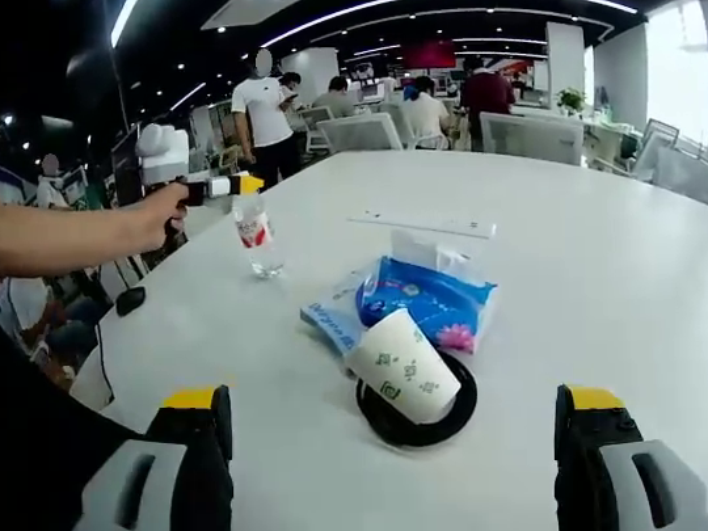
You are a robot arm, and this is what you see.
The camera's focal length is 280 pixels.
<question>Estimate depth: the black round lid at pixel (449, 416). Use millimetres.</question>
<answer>212</answer>
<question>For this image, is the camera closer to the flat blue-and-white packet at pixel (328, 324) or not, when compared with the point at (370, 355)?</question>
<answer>No</answer>
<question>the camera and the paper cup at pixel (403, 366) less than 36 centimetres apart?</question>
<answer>Yes</answer>
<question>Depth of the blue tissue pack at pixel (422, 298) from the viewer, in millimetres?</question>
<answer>286</answer>
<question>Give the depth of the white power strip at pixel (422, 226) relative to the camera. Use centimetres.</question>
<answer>51.5</answer>
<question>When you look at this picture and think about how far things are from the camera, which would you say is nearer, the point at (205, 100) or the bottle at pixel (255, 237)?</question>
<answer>bottle at pixel (255, 237)</answer>
